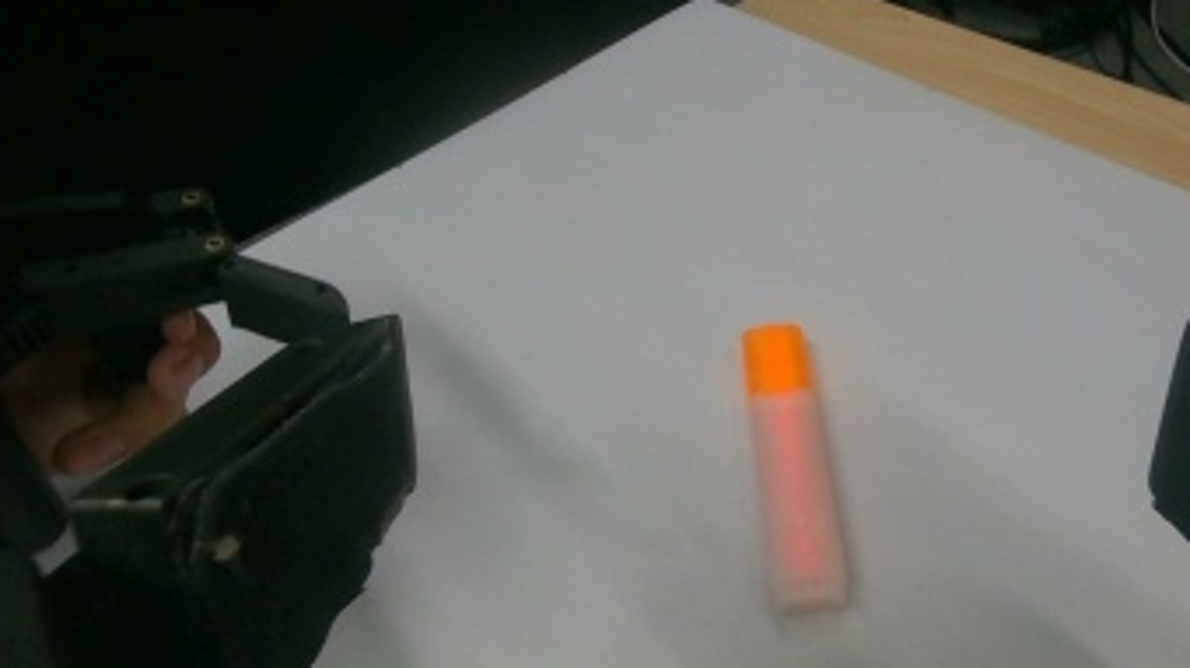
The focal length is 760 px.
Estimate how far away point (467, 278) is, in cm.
38.2
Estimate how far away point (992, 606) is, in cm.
24.6
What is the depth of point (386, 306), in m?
0.37
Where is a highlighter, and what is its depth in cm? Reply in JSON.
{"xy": [792, 466], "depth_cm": 27.3}
